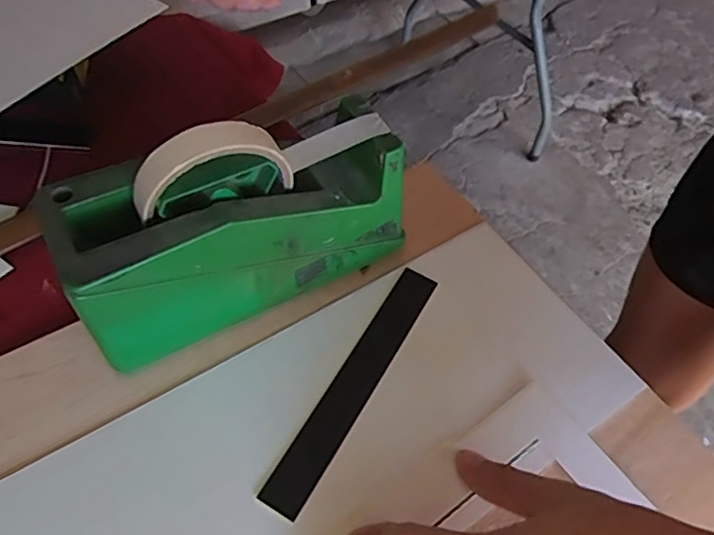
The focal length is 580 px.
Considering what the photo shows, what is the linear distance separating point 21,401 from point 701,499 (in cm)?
38.7

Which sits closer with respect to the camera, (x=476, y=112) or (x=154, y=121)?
(x=154, y=121)

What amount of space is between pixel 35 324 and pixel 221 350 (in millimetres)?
118

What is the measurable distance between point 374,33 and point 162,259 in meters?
1.798

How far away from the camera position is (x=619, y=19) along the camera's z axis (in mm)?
2017

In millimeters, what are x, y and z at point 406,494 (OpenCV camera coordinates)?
(27, 124, 317)

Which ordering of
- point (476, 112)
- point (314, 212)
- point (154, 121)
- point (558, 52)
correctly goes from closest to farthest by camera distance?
point (314, 212)
point (154, 121)
point (476, 112)
point (558, 52)

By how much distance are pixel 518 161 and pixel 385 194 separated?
50.30 inches

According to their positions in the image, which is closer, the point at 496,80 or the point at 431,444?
the point at 431,444

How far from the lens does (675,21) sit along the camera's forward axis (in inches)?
82.09

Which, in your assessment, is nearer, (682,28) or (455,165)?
(455,165)

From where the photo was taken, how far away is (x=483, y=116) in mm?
1665

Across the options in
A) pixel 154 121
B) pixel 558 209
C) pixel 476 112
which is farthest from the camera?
pixel 476 112

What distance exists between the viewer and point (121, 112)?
47.2 cm

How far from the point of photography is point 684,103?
1.764 m

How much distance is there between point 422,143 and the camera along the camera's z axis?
1.579 metres

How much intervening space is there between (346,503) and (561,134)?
154.1 cm

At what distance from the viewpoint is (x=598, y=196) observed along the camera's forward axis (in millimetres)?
1506

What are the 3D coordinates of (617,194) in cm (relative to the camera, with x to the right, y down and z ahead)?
(67.9, -19.2, 151.8)

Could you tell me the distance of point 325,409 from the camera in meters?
0.343

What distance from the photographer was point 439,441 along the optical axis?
335 millimetres

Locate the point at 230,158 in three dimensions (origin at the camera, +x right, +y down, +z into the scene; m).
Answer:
(-0.064, -0.055, 0.295)

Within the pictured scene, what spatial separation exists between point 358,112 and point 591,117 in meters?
1.545
